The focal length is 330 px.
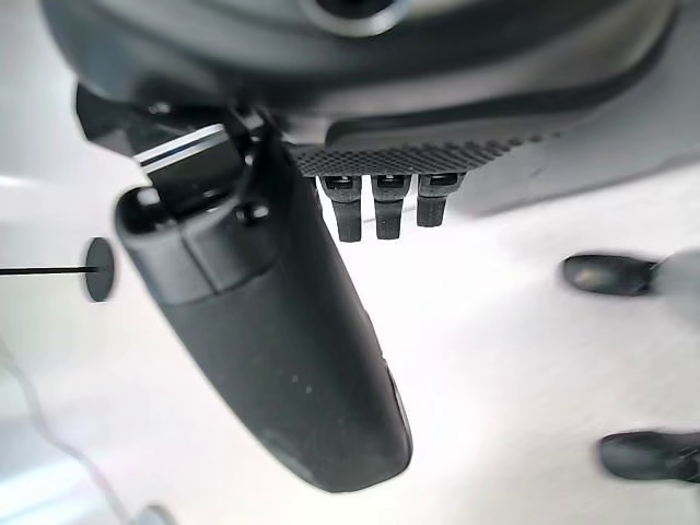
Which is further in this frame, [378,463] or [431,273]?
[431,273]

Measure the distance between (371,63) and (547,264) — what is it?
587 millimetres

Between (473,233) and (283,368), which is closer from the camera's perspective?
(283,368)

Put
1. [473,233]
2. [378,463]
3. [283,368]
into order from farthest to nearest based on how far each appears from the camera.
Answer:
1. [473,233]
2. [378,463]
3. [283,368]

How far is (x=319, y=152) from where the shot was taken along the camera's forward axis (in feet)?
0.26

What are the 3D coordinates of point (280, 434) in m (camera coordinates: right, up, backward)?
(-0.017, -0.040, -0.080)

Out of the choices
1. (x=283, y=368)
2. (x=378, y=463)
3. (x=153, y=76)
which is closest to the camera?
(x=153, y=76)

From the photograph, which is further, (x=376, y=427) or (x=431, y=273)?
(x=431, y=273)

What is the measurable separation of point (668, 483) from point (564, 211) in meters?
0.42

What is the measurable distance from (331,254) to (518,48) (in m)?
0.05

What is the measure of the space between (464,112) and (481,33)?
0.048 ft

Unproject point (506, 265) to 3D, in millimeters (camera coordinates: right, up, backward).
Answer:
(274, 12, -567)

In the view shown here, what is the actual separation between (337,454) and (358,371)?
27mm

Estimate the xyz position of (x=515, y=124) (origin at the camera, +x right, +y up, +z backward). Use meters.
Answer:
(0.033, 0.030, -0.065)

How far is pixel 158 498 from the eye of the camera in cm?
91.1

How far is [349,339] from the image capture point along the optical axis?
7.6cm

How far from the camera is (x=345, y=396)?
0.08 meters

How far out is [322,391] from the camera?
7.6 centimetres

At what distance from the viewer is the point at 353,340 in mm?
77

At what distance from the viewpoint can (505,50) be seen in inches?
1.96

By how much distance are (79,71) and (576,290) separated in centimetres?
62.3

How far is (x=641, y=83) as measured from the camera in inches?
9.62

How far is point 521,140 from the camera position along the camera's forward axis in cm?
7.3
